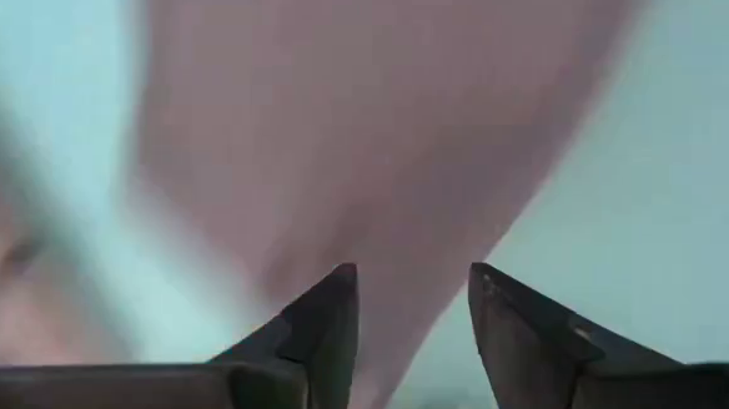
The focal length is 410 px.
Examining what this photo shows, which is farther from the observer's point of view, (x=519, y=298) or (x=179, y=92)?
(x=179, y=92)

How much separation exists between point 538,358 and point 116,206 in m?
0.283

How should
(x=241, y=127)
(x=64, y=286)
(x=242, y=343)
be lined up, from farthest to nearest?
1. (x=64, y=286)
2. (x=241, y=127)
3. (x=242, y=343)

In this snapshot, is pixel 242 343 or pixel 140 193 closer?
pixel 242 343

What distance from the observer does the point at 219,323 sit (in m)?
0.287

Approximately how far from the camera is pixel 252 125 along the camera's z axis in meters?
0.219

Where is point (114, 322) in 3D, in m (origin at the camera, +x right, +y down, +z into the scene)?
(-0.198, 0.094, 0.322)

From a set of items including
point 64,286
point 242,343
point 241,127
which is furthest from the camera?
point 64,286

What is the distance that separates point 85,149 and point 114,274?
96 mm

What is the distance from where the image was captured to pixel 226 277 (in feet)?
0.877

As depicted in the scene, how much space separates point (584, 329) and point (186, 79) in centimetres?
22.1

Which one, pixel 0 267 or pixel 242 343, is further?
pixel 0 267

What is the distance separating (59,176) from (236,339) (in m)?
0.163

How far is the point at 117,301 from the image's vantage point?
1.017 ft

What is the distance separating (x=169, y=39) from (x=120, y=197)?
0.373 ft

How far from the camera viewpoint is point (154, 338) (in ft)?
1.032

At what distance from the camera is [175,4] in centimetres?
20.6

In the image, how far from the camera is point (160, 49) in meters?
0.217

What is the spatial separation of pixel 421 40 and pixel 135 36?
15.4 cm

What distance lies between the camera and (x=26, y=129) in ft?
0.880

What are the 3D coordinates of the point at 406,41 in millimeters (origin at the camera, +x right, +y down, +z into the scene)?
(18, -71, 176)

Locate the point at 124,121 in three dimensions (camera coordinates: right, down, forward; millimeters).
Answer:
(-142, -49, 242)

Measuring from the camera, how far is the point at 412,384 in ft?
0.828
